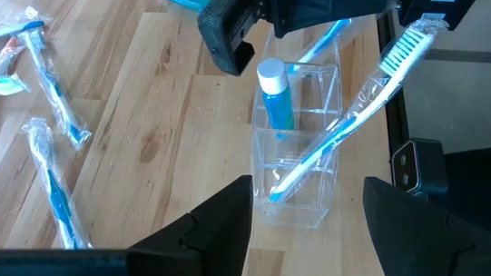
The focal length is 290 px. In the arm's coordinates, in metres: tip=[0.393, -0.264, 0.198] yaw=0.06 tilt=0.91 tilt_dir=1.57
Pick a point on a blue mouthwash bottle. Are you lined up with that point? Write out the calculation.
Blue mouthwash bottle: at (271, 70)
Where the gripper would land if it went straight down: (276, 270)
Gap right in the image ≈ -0.011 m
Gap up in the image ≈ 0.130 m
Image right, in the arm's axes = (cos(yaw), sin(yaw)) = (cos(0.06), sin(0.06)) = (0.998, 0.060)
Image up, in the arm's axes = (-sin(yaw), cos(yaw)) = (-0.060, 0.998)
Move = gap right × image right + gap up × image up = -0.011 × (0.998, 0.060) + 0.130 × (-0.060, 0.998) = (-0.019, 0.129) m
New position = tip + move = (0.393, -0.264) + (-0.019, 0.129) = (0.374, -0.135) m
Length of the move = √((-0.019)² + 0.129²) = 0.130 m
Lined up (within 0.02 m)? 0.130 ≥ 0.02, so no
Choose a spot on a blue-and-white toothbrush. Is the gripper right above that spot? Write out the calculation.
Blue-and-white toothbrush: at (382, 85)
Where the gripper would land if it went straight down: (276, 270)
Gap right in the image ≈ 0.059 m
Gap up in the image ≈ 0.090 m
Image right, in the arm's axes = (cos(yaw), sin(yaw)) = (cos(0.06), sin(0.06)) = (0.998, 0.060)
Image up, in the arm's axes = (-sin(yaw), cos(yaw)) = (-0.060, 0.998)
Move = gap right × image right + gap up × image up = 0.059 × (0.998, 0.060) + 0.090 × (-0.060, 0.998) = (0.053, 0.093) m
New position = tip + move = (0.393, -0.264) + (0.053, 0.093) = (0.446, -0.171) m
Length of the move = √(0.053² + 0.093²) = 0.107 m
Lined up (within 0.02 m)? 0.107 ≥ 0.02, so no
